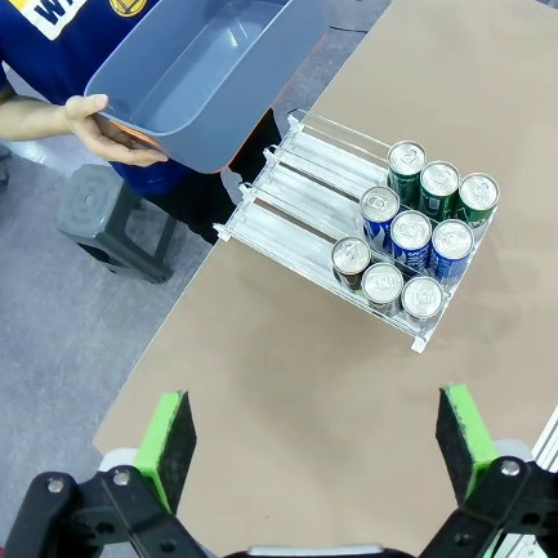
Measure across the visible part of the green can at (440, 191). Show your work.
Actual span ~ 4.6 cm
Endpoints: (421, 191), (457, 192)
Span in the image = sqrt((457 - 421)**2 + (192 - 191)**2) = 36 px
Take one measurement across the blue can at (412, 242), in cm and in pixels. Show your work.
Actual span ~ 4.6 cm
Endpoints: (392, 242), (429, 242)
Span in the image = 429 - 392 = 37 px
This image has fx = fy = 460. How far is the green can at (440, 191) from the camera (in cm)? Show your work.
Distance = focal length * actual span / span in the image = 460 * 4.6 / 36 = 58.8 cm
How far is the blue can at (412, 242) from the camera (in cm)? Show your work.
Distance = focal length * actual span / span in the image = 460 * 4.6 / 37 = 57.2 cm
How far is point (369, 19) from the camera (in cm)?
201.4
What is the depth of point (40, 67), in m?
0.54
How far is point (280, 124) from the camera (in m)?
1.92
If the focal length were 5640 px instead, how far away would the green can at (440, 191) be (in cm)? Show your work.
Distance = focal length * actual span / span in the image = 5640 * 4.6 / 36 = 720.7 cm
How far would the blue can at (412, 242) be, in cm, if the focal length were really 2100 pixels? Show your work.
Distance = focal length * actual span / span in the image = 2100 * 4.6 / 37 = 261.1 cm
